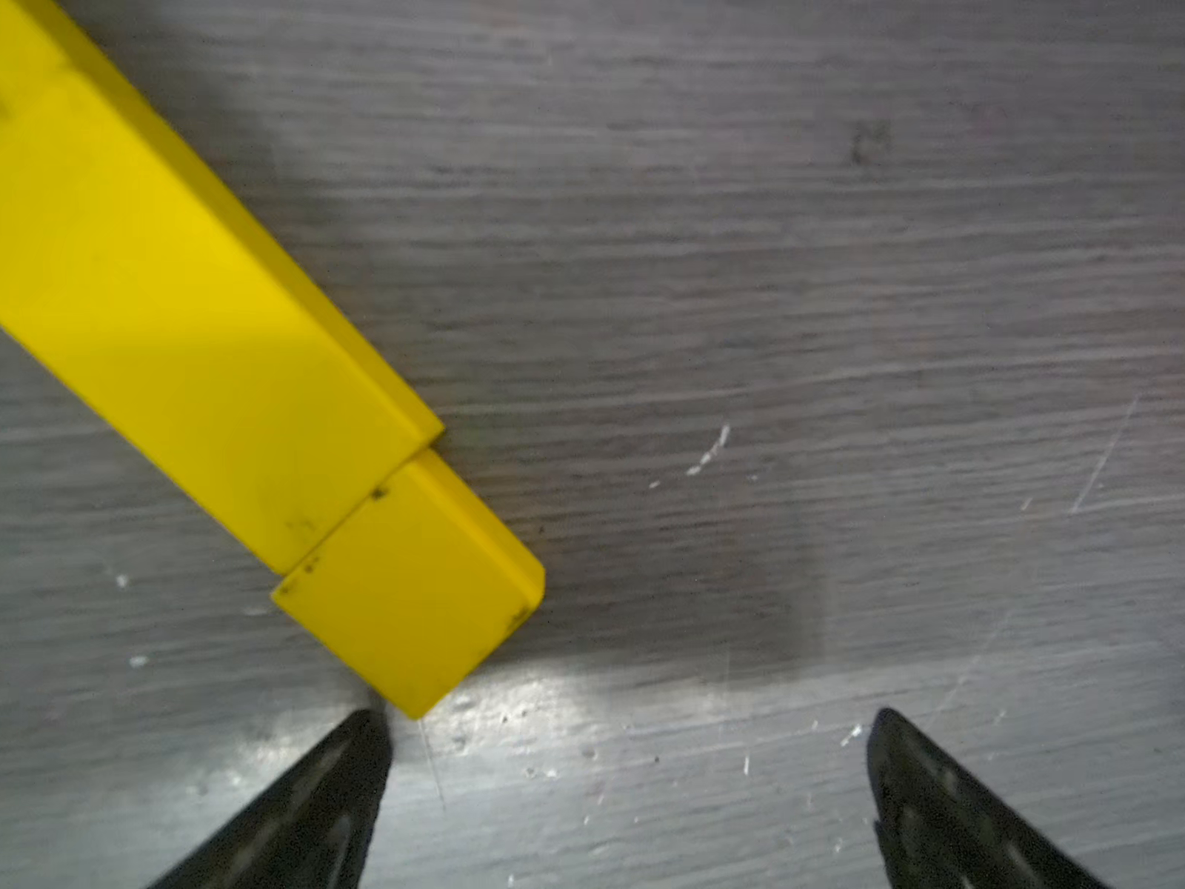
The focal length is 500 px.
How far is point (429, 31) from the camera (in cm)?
7.8
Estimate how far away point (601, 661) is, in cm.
10.0
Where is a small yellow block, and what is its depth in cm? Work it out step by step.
Pixel: (419, 584)
Edges: (347, 519), (483, 659)
Apparent span = √((483 − 347)² + (659 − 519)²) = 195 px
Real span ≈ 2.9 cm
Depth = focal length × real span ÷ apparent span = 500 × 2.9 ÷ 195 = 7.4 cm
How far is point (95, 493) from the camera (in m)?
0.082
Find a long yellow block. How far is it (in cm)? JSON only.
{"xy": [108, 251], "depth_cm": 6.5}
